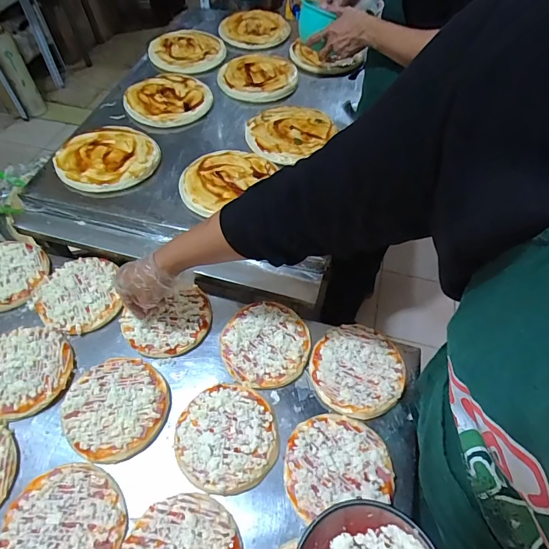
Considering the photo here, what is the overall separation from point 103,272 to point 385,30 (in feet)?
2.26

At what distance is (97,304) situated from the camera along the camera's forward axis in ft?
2.16

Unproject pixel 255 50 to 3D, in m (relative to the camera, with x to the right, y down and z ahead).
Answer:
(-0.056, -0.641, 1.077)

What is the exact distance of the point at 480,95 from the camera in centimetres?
19.1

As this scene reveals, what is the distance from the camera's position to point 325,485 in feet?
1.65

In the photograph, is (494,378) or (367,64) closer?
(494,378)

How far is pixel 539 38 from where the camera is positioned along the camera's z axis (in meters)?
0.17

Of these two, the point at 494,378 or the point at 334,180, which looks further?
the point at 334,180

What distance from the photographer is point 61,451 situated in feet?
1.80

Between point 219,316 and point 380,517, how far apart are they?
398 mm

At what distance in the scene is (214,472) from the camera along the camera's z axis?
51.1 centimetres

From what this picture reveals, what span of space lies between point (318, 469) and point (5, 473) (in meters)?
0.43

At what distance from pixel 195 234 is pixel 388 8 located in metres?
0.58

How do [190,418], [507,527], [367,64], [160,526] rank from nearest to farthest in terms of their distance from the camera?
[507,527] < [160,526] < [190,418] < [367,64]

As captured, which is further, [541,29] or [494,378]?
[494,378]

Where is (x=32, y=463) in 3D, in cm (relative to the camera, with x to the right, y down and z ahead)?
(-34.8, 27.1, 54.1)

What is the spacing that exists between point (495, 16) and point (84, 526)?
644mm

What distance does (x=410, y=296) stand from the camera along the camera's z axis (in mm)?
1578

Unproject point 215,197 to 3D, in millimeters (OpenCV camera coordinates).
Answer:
(-110, -144, 705)

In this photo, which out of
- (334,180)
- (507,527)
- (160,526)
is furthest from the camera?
(160,526)

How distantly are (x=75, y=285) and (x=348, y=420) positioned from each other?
52.4 cm

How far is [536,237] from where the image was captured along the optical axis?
0.634 ft

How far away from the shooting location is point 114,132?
0.81m
